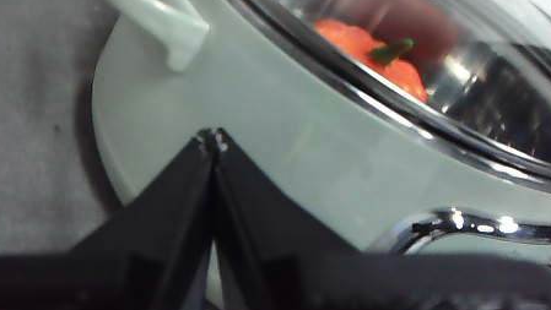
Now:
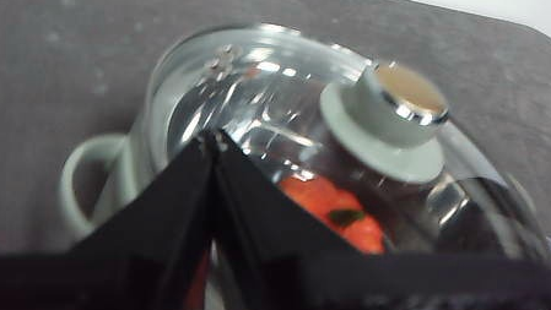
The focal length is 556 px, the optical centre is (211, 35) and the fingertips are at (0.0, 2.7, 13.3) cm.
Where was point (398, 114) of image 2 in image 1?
out of view
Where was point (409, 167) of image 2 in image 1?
out of view
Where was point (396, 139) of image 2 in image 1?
out of view
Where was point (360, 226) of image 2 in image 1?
[399, 65]
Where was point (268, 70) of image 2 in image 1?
out of view
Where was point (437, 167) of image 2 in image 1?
out of view
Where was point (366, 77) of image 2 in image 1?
out of view
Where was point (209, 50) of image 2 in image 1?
out of view
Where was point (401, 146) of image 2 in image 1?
out of view
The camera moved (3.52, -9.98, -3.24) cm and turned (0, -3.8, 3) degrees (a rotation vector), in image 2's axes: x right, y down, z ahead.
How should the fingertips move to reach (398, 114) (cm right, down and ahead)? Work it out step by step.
In image 1: out of view, so can't triangulate
Depth by eye ≈ 26.5 cm
Right of the camera = (x - centre x) · depth / focal length = (398 - 211) · 26.5 / 556 = 8.9 cm
Down from the camera = (y - centre y) · depth / focal length = (114 - 35) · 26.5 / 556 = 3.8 cm
From the fingertips = (right, down, depth) - fingertips = (8.9, 3.8, 26.5) - (0.0, 2.7, 13.3) = (8.9, 1.1, 13.2) cm
Between the fingers? no
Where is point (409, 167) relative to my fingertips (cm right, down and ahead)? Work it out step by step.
In image 1: out of view, so can't triangulate
Depth by eye ≈ 26.8 cm
Right of the camera = (x - centre x) · depth / focal length = (409 - 211) · 26.8 / 556 = 9.5 cm
Down from the camera = (y - centre y) · depth / focal length = (167 - 35) · 26.8 / 556 = 6.4 cm
From the fingertips = (right, down, depth) - fingertips = (9.5, 6.4, 26.8) - (0.0, 2.7, 13.3) = (9.5, 3.7, 13.5) cm
Between the fingers? no
